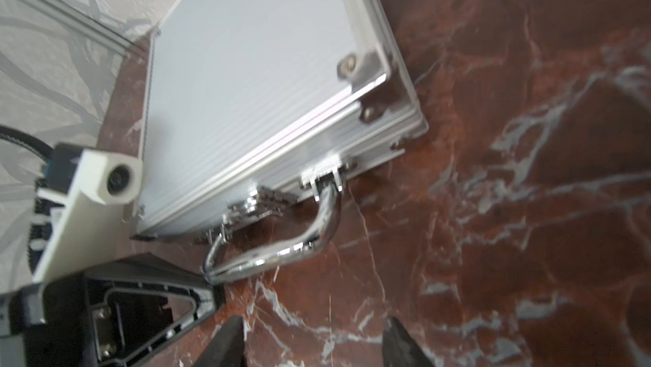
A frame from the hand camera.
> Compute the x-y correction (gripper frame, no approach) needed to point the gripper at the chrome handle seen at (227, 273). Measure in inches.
2.1 in left / 1.5 in down
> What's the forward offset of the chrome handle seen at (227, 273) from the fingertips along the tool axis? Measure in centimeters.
around 6.0 cm
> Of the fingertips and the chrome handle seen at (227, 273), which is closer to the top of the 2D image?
the chrome handle seen at (227, 273)
